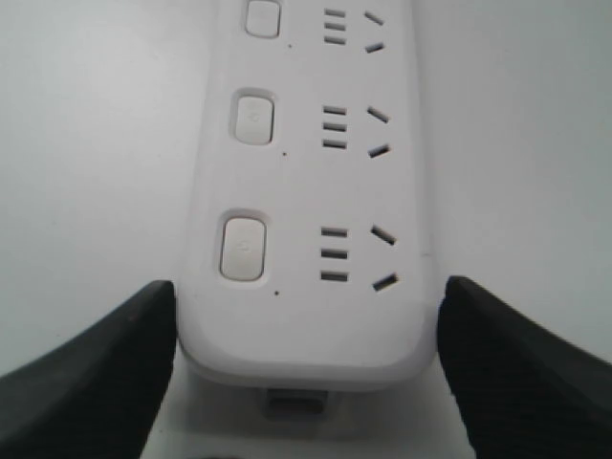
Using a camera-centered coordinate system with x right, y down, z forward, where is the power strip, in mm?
(3, -5, 126)

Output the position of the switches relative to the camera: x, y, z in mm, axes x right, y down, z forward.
(-15, 9, 117)

